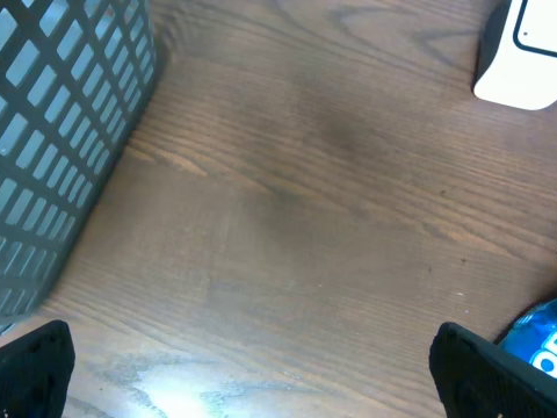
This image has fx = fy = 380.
Is the blue Oreo pack less than 90 cm away from the gripper tips or not? Yes.
